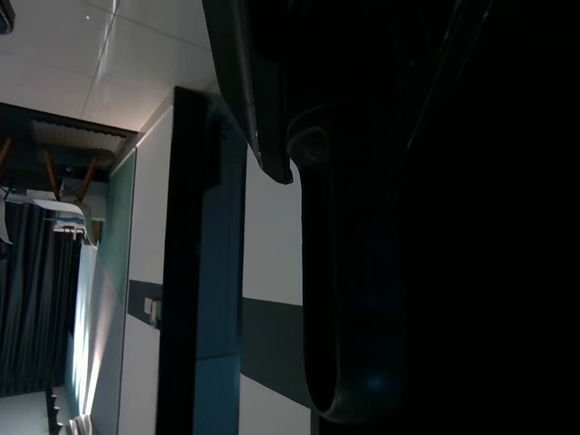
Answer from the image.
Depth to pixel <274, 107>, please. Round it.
~3 inches
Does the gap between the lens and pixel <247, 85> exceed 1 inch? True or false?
true
